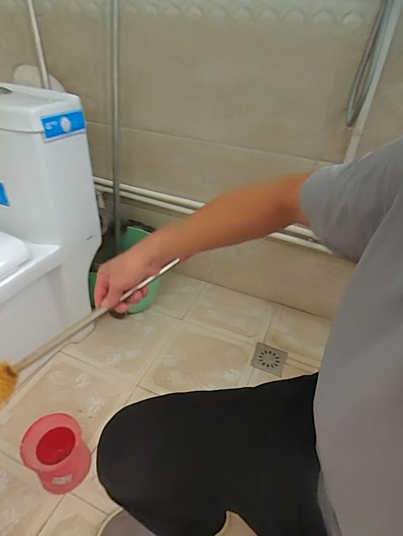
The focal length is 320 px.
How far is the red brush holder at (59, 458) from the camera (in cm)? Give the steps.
Opposite edges: (56, 412), (56, 494)
Actual size ~ 19.0 cm
Apparent size = 494 - 412 = 82 px
Distance = focal length * actual size / apparent size = 320 * 19.0 / 82 = 74.1 cm
